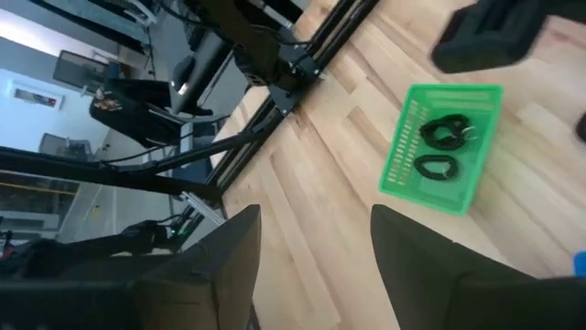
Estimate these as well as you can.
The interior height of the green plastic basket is 51 mm.
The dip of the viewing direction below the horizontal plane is 44 deg.
